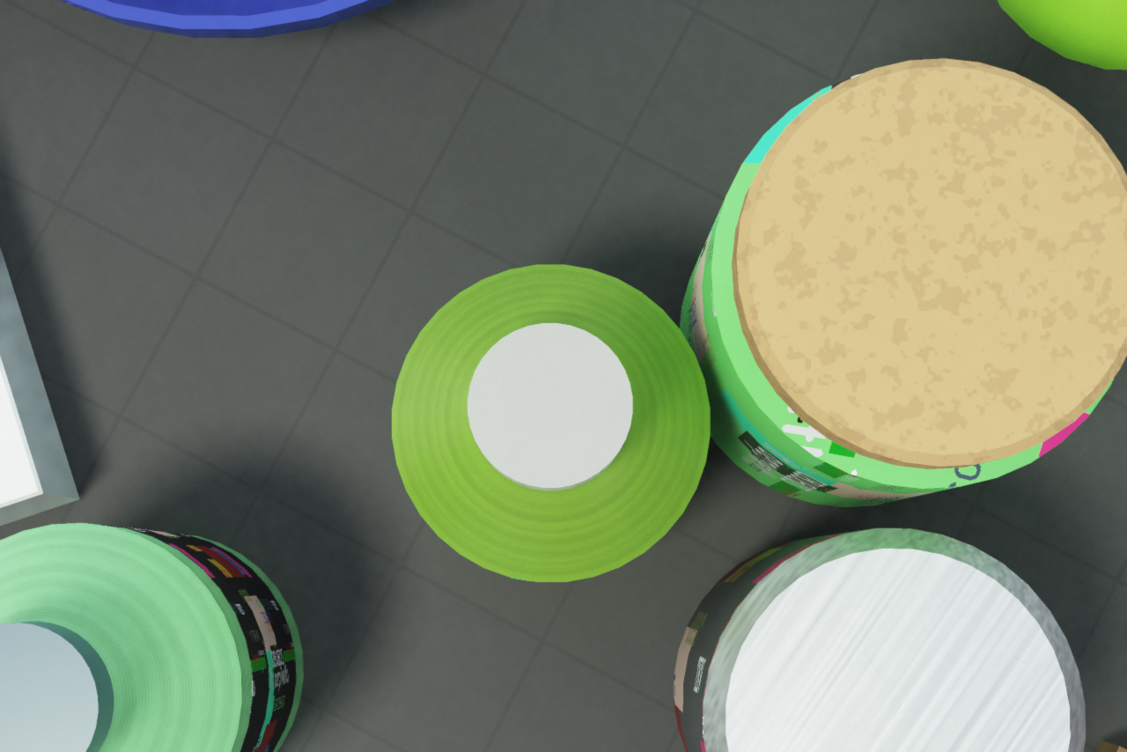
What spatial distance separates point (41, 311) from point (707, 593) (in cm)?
17.9

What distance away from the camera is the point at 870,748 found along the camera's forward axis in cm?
39.3

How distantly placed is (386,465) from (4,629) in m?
0.157

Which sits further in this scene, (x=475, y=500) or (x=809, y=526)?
(x=809, y=526)

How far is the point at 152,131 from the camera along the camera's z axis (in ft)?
1.692

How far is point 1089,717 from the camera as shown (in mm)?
502

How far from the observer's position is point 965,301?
0.376 meters

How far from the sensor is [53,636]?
1.191ft

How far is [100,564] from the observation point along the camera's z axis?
0.397 m

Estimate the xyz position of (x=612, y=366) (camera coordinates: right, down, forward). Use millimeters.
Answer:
(9, -2, 373)

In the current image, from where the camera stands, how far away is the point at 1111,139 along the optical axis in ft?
1.693

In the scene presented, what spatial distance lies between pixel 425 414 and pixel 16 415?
4.71 inches

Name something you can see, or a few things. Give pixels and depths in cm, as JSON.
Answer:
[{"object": "jar", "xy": [911, 285], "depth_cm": 37.6}]

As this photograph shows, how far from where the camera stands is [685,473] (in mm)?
408

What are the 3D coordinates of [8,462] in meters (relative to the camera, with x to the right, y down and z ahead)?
(-0.127, 0.020, 0.470)

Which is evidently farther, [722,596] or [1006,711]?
[722,596]

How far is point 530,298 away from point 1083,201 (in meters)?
0.107

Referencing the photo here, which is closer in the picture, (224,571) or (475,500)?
(475,500)
